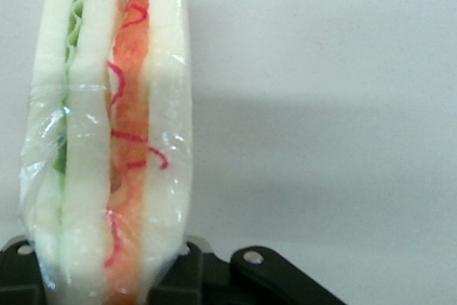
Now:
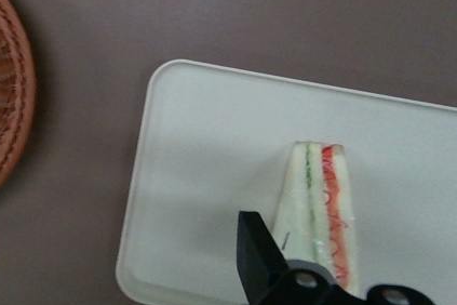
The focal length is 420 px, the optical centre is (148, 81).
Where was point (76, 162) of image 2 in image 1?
out of view
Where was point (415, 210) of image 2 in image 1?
[406, 119]
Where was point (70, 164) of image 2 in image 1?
out of view
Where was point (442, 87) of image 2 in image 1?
out of view
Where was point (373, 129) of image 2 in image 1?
out of view
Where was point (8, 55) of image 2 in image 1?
out of view
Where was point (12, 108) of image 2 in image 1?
out of view
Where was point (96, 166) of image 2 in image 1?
out of view
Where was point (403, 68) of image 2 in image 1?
out of view
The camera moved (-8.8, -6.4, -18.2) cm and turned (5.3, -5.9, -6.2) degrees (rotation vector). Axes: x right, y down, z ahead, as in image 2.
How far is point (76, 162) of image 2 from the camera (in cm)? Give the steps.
Match in image 1: out of view, so can't triangulate
Depth by eye ≈ 46.0 cm
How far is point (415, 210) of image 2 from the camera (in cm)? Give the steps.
Match in image 1: (406, 119)
Lens distortion: small
With the camera's turn undone = (406, 119) rotated by (-5.3, 5.9, 6.2) degrees = (466, 196)
Shift in x = 466 − 415 = 51 px
Pixels from centre = 466 − 148 = 318 px
Depth = (focal length × move right − pixels from centre × move ahead) / shift = (420 × (-8.8) − 318 × (-18.2)) / 51 = (-3696 − (-5787.6)) / 51 = 2091.6 / 51 = 41.0 cm
